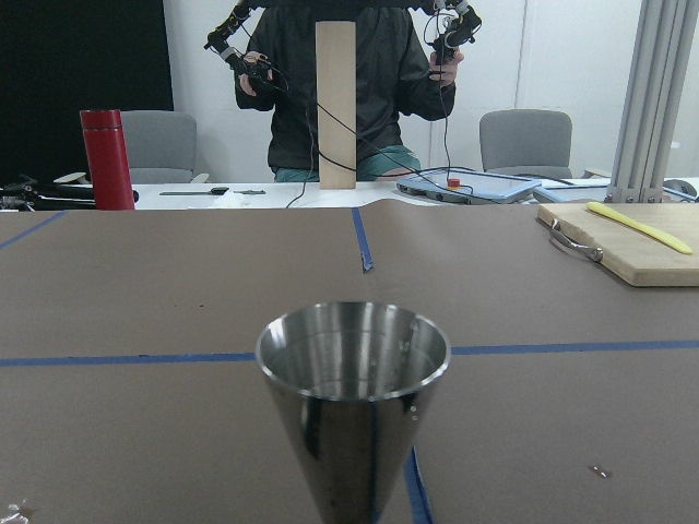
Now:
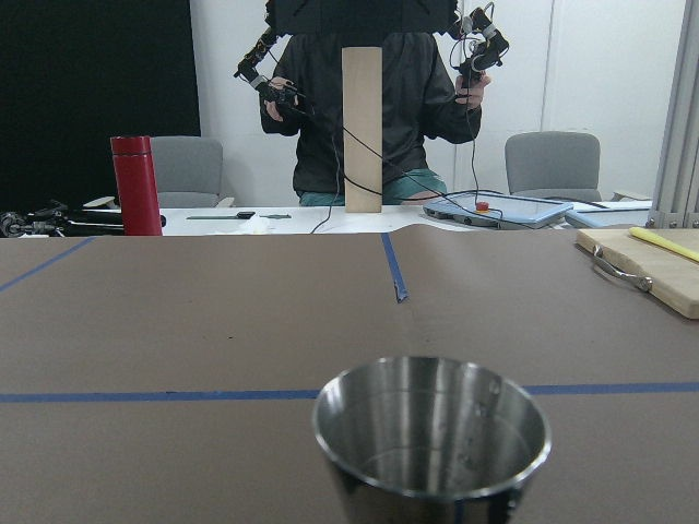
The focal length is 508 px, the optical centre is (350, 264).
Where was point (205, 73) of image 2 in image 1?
[178, 46]
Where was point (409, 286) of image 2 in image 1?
[375, 257]
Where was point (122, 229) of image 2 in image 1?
[94, 204]
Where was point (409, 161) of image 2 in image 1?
[383, 137]
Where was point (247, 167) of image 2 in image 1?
[222, 143]
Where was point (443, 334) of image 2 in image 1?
[405, 301]
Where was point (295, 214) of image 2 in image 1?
[269, 190]
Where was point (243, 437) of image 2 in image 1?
[212, 394]
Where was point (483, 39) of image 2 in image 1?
[456, 15]
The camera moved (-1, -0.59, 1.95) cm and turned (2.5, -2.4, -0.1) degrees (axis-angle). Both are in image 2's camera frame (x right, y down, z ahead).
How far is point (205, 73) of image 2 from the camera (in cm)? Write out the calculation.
In image 1: (178, 46)
Lens distortion: small
Corrected for the turn = (178, 46) rotated by (-2.5, 2.4, 0.1) degrees = (204, 74)
Disparity in x = 204 - 205 = -1 px, too small to triangulate
Depth by eye ≈ 237.9 cm
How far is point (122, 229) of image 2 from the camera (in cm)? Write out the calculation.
In image 1: (94, 204)
Lens distortion: small
Corrected for the turn = (94, 204) rotated by (-2.5, 2.4, 0.1) degrees = (121, 227)
Disparity in y = 227 - 229 = -2 px, too small to triangulate
Depth by eye ≈ 92.7 cm
